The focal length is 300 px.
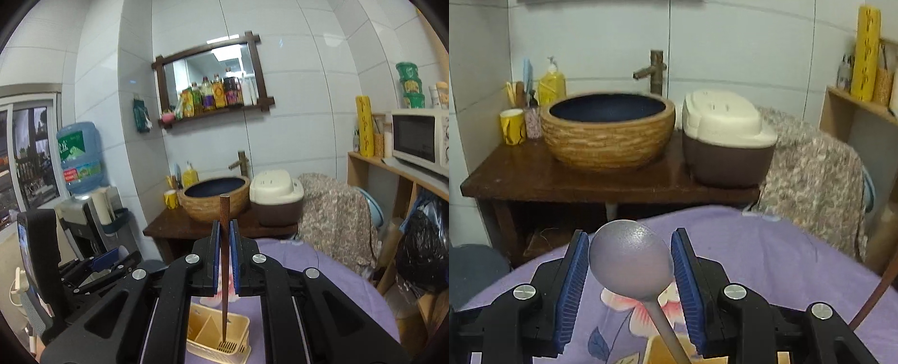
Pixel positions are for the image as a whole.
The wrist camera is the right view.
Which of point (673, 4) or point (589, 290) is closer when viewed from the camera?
point (589, 290)

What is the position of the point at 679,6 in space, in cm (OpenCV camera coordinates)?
(4.1, -60.4, 89.7)

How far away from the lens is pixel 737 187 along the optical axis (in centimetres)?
71.3

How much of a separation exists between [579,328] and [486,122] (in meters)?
0.73

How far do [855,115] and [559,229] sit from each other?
1330 mm

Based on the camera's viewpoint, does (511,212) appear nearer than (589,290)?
No

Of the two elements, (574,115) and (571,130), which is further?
(574,115)

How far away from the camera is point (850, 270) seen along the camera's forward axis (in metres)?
0.46

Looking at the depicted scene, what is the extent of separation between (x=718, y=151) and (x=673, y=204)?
0.574ft

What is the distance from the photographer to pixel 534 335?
6.1 centimetres

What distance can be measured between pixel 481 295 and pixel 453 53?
59.9 cm

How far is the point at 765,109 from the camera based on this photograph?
3.395ft

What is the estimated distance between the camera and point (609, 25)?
898 mm

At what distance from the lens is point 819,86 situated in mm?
1100

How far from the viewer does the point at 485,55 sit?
0.71 m

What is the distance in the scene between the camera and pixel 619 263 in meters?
0.12

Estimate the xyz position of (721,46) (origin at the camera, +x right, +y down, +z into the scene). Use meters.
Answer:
(0.185, -0.485, 0.984)

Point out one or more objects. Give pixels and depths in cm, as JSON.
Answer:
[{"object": "purple floral cloth", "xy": [798, 258], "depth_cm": 48.9}, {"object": "grey plastic spoon", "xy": [631, 266], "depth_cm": 11.5}]
